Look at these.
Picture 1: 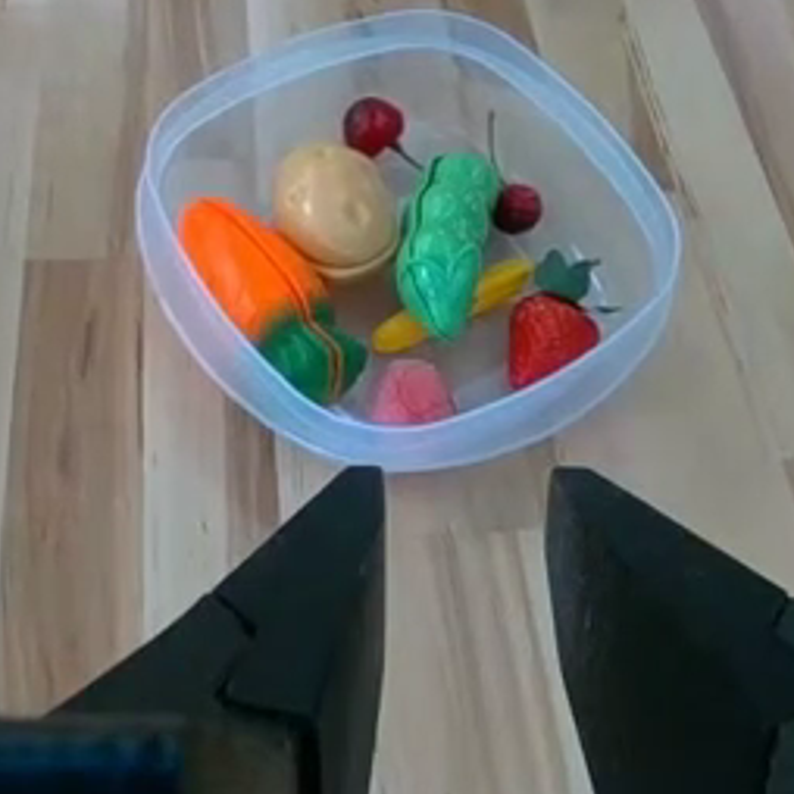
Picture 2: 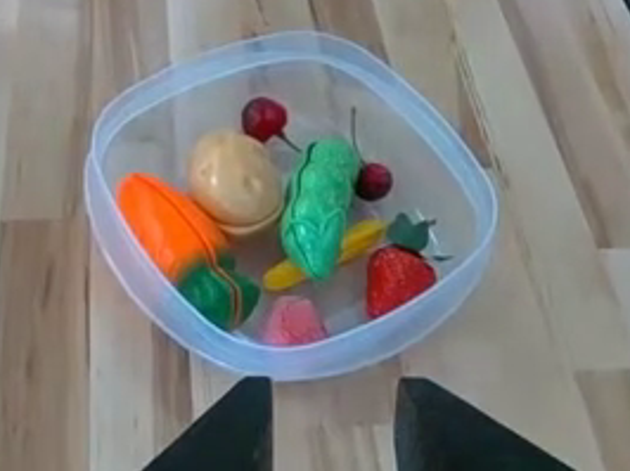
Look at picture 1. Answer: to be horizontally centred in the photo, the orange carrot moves right.
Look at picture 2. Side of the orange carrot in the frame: left.
